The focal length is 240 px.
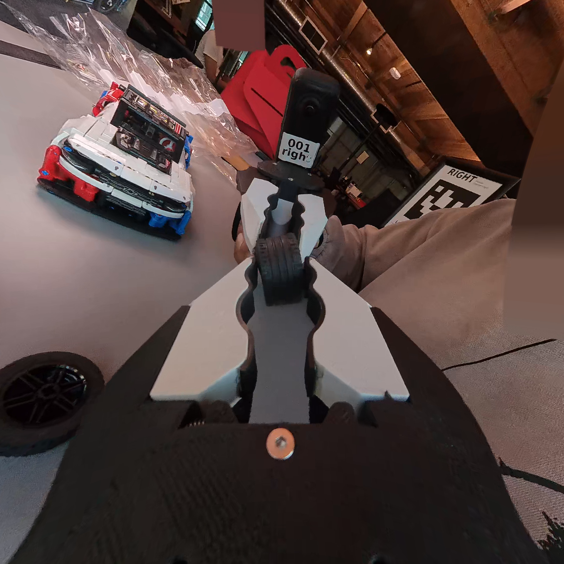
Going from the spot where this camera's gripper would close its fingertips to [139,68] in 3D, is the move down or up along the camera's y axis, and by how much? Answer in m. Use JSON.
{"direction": "up", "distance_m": 0.376}

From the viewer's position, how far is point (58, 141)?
0.639ft

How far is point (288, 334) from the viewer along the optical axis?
0.948ft

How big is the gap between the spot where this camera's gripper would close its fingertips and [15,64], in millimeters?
439

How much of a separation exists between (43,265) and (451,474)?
0.746ft

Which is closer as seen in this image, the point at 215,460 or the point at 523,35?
the point at 215,460

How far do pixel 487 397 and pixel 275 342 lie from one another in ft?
0.609

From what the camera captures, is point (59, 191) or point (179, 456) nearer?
point (179, 456)

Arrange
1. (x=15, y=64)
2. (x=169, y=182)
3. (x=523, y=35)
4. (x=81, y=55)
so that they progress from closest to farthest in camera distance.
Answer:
1. (x=169, y=182)
2. (x=15, y=64)
3. (x=81, y=55)
4. (x=523, y=35)

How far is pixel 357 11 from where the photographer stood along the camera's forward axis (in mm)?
4364

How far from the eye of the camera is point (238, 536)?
0.127 feet

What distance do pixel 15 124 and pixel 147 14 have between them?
3.384m

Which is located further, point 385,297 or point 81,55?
point 81,55

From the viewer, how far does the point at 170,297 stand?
0.685ft

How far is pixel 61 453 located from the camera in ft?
0.355

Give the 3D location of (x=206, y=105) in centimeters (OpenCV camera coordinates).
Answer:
(-17.2, -40.1, 53.9)

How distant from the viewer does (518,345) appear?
188 mm

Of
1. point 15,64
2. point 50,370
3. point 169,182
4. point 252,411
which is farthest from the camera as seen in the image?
point 15,64

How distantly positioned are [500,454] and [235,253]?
262 millimetres

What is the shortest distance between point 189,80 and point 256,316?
23.35 inches

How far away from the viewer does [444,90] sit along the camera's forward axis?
325.1 cm

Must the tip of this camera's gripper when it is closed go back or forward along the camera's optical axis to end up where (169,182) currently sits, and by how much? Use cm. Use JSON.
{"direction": "forward", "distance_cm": 9.4}

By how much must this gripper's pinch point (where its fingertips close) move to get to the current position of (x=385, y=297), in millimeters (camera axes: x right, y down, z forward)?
(138, 35, 162)

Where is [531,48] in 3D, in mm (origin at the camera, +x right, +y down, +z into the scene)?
(2973, -2788, 2823)

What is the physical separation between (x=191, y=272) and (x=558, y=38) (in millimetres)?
4800

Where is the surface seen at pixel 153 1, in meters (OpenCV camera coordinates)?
(-1.257, -2.749, 2.320)

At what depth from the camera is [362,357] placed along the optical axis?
0.074 meters
